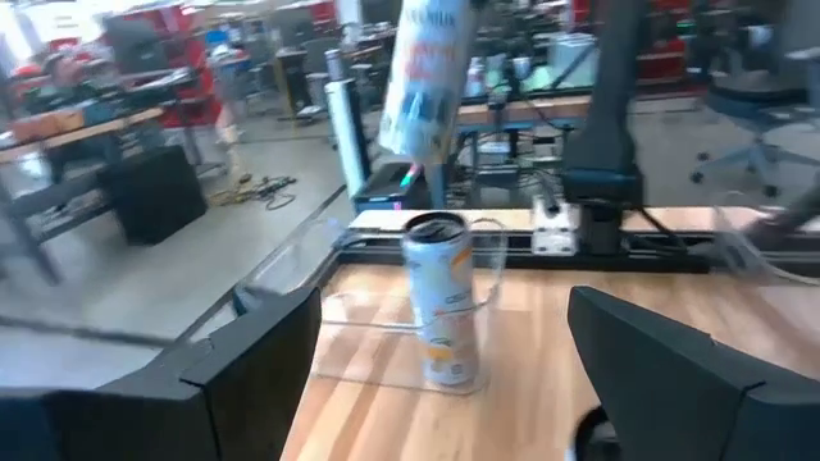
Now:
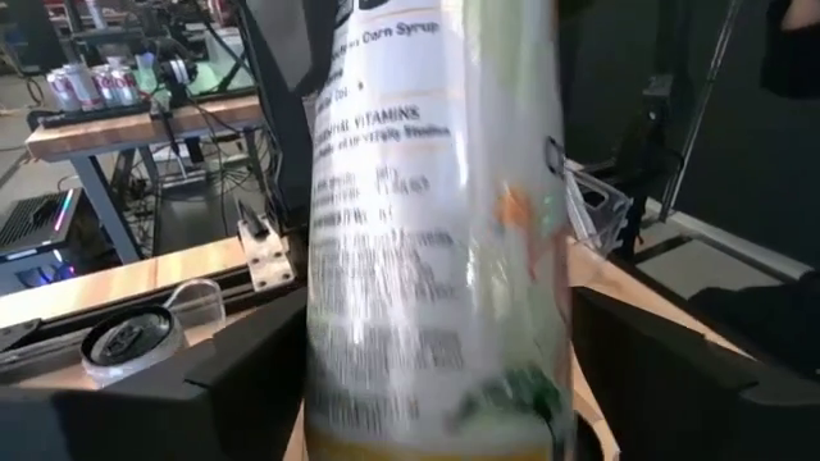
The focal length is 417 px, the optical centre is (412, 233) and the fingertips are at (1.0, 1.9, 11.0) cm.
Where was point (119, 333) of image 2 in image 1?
[428, 225]
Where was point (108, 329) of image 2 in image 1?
[422, 222]
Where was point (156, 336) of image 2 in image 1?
[451, 234]
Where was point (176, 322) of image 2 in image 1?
[467, 231]
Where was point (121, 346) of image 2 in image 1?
[427, 232]
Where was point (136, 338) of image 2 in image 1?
[438, 231]
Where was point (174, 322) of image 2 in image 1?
[466, 230]
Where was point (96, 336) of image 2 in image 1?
[414, 223]
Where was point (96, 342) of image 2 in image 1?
[414, 227]
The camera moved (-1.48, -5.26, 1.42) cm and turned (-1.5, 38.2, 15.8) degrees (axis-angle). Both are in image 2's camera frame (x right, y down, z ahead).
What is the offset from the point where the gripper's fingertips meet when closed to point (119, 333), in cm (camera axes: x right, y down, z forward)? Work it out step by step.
Same point in image 1: (428, 225)
Lens distortion: small
Without the rotation = (428, 225) rotated by (1.5, -38.2, -15.8) degrees = (108, 251)
Shift in y = 251 - 333 = -82 px
Pixels from centre = 251 - 233 = 18 px
Depth = (focal length * move down - pixels from centre * move ahead) / shift = (417 * (-5.26) - 18 * 1.42) / (-82) = (-2193.42 - 25.56) / (-82) = -2218.98 / (-82) = 27.1 cm
Right of the camera: about -19.3 cm
Down from the camera: about 6.6 cm
From the fingertips = (right, down, depth) - fingertips = (-19.3, 6.6, 27.1) - (1.0, 1.9, 11.0) = (-20.3, 4.7, 16.1) cm
If I closed now, would that point be between the fingertips? no
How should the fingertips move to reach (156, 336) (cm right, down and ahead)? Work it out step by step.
Same point in image 1: (451, 234)
Lens distortion: small
Without the rotation = (451, 234) rotated by (1.5, -38.2, -15.8) degrees = (144, 254)
Shift in y = 254 - 336 = -82 px
Pixels from centre = 254 - 233 = 21 px
Depth = (focal length * move down - pixels from centre * move ahead) / shift = (417 * (-5.26) - 21 * 1.42) / (-82) = (-2193.42 - 29.82) / (-82) = -2223.24 / (-82) = 27.1 cm
Right of the camera: about -16.8 cm
Down from the camera: about 6.7 cm
From the fingertips = (right, down, depth) - fingertips = (-16.8, 6.7, 27.1) - (1.0, 1.9, 11.0) = (-17.8, 4.8, 16.1) cm
If I closed now, would that point be between the fingertips? no
